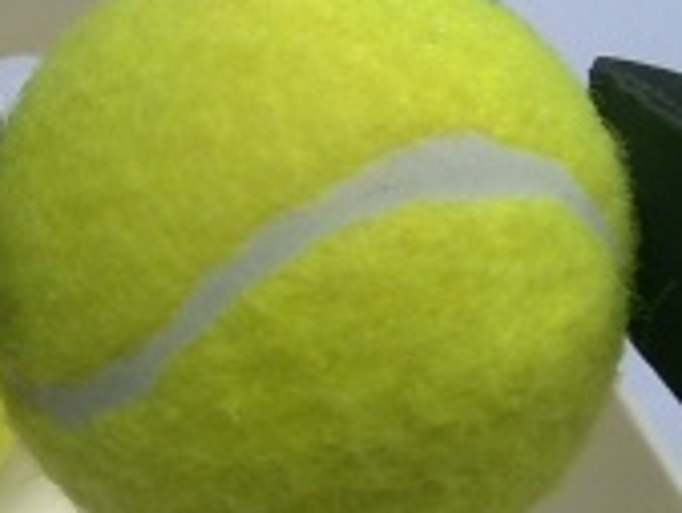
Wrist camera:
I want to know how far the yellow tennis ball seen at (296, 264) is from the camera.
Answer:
7 cm.
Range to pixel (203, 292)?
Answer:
8 cm.
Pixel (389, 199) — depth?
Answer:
7 cm.
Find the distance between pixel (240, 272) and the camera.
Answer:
7 cm.
